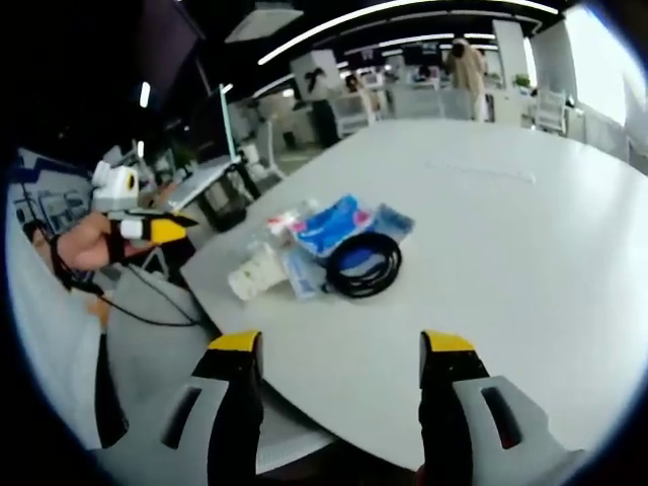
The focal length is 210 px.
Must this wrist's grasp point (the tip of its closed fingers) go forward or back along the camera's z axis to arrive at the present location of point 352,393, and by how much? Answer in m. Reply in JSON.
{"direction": "forward", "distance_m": 0.053}

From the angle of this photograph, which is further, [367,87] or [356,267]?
[367,87]

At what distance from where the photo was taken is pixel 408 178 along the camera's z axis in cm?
47.7

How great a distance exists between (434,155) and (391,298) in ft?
1.569

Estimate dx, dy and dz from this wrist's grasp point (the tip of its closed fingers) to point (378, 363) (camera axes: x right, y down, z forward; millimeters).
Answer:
(36, 80, 72)

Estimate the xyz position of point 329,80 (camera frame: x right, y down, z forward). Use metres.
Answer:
(-0.082, -2.768, 3.052)

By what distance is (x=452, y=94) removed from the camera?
0.830m

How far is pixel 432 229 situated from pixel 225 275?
40.0cm

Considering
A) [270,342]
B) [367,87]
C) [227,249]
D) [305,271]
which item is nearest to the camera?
[270,342]

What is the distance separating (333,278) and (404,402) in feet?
0.595

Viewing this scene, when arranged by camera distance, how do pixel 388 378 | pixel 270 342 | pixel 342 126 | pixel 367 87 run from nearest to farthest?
pixel 388 378
pixel 270 342
pixel 342 126
pixel 367 87

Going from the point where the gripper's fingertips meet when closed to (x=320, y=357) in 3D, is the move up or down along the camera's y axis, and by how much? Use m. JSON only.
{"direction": "down", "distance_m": 0.084}

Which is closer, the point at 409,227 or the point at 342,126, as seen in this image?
the point at 409,227

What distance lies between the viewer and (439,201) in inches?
14.87

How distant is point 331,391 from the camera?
188 mm

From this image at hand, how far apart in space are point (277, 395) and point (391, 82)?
3.809 metres

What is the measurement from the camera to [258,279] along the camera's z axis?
29.9 centimetres

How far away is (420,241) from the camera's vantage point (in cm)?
31.8

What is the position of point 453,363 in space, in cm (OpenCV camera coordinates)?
(4.9, 5.2, 6.7)

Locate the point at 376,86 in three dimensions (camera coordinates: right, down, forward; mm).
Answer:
(679, -2456, 2821)

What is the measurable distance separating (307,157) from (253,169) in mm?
1814

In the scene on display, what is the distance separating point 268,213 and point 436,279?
43.5 cm

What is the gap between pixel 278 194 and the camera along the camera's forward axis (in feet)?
2.016

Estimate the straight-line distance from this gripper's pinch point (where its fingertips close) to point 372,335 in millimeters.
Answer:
121

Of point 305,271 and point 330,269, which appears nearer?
point 330,269

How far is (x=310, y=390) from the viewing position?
193 mm

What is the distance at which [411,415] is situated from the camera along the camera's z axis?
0.144 m
